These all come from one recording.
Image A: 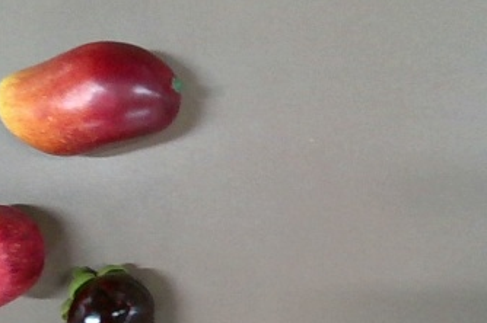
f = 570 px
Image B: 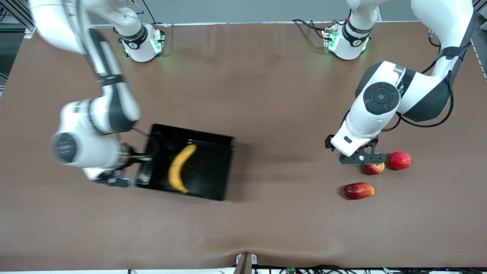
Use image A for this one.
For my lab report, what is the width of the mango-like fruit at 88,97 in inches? 2.4 inches
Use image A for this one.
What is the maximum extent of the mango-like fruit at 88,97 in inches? 4.5 inches
